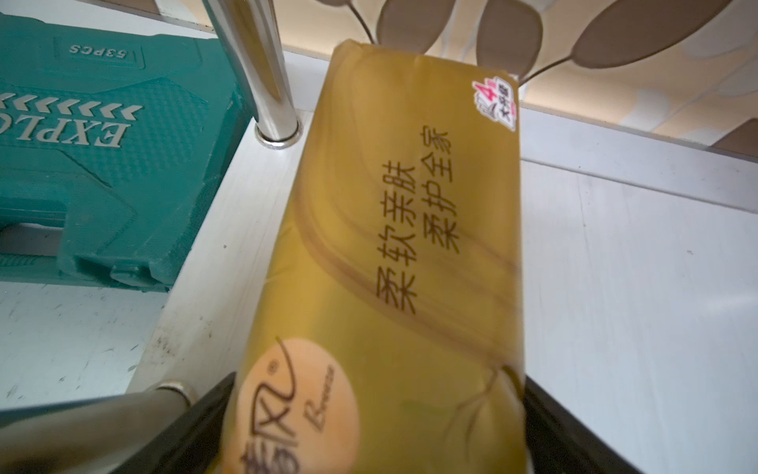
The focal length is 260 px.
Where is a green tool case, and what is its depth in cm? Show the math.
Pixel: (124, 112)
Endpoints: (111, 286), (129, 34)
Apparent size = √((129 - 111)² + (286 - 34)²) = 253 px
Physical size ≈ 18.3 cm
Distance = focal length · physical size / apparent size = 260 · 18.3 / 253 = 18.8 cm
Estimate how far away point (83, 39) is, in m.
0.200
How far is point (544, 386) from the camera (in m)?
0.133
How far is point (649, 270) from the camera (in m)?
0.166
